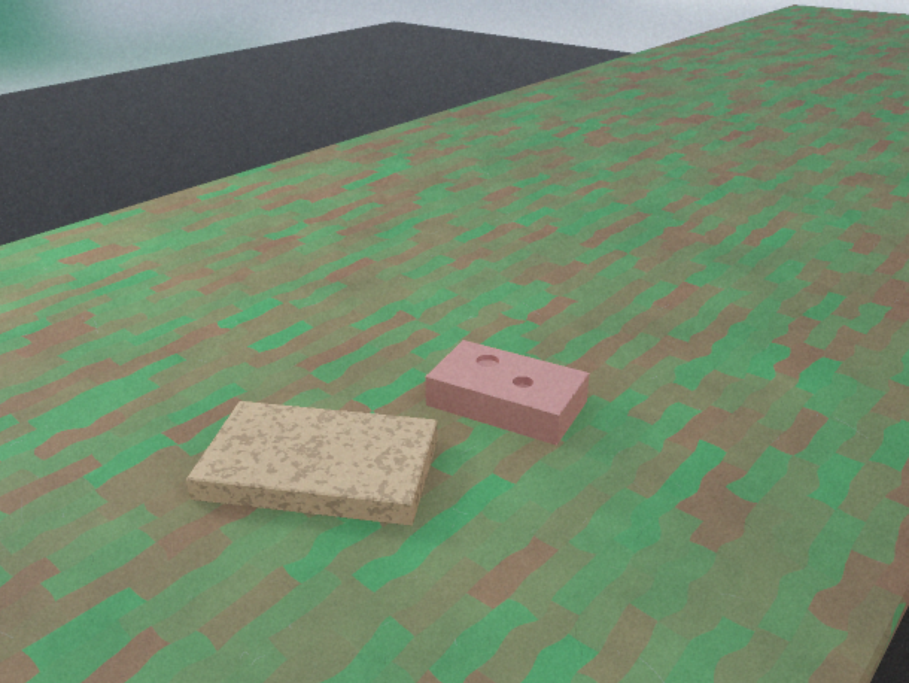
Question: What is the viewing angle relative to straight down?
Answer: 60 degrees

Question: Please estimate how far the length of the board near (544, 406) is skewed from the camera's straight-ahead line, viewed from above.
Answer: 62 degrees

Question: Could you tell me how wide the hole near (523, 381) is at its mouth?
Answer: 11 millimeters

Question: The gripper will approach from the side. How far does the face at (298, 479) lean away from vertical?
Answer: 90 degrees

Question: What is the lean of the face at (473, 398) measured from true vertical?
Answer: 1 degree

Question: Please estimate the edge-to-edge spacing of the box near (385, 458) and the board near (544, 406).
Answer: 25 millimeters

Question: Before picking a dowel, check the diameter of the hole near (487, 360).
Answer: 13 millimeters

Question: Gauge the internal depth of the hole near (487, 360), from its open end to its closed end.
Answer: 3 millimeters

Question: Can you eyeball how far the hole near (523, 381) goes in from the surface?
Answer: 5 millimeters

